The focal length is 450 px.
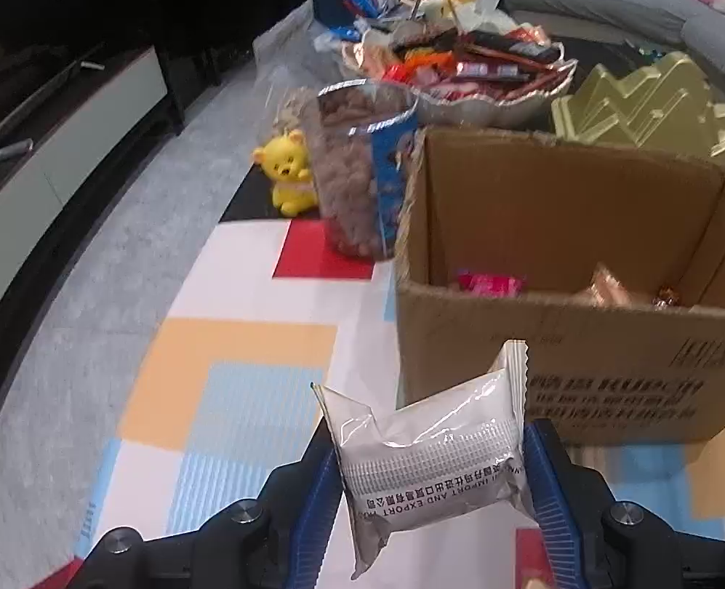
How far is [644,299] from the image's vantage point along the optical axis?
33.4 cm

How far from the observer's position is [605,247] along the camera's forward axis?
0.312m

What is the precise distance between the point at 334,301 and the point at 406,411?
0.960ft

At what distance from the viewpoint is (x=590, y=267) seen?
0.329 metres

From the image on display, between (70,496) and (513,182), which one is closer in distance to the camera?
(513,182)

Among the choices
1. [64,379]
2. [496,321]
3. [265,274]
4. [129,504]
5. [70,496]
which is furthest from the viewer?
[64,379]

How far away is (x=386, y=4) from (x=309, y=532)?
939mm

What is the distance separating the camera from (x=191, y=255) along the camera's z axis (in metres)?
1.110

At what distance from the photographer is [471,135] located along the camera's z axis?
27.3cm

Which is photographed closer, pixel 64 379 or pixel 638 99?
pixel 638 99

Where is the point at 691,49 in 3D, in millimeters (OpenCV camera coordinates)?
(1223, -999, 1193)

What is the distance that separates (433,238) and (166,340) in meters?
0.260

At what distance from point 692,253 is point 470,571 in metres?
0.299

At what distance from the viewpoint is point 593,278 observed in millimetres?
316

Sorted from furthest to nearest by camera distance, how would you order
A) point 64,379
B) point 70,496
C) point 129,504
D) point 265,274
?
1. point 64,379
2. point 70,496
3. point 265,274
4. point 129,504

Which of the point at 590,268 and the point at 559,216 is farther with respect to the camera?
the point at 590,268

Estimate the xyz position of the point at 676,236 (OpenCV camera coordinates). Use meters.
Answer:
(0.243, -0.049, 0.286)

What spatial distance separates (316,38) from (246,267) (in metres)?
0.342

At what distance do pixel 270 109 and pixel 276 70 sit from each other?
4.7 centimetres

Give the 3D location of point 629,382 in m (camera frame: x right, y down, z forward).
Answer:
(0.138, 0.046, 0.200)

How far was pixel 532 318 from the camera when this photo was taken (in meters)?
0.178

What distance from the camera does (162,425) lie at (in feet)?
1.096

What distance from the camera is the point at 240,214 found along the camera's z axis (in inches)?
19.61
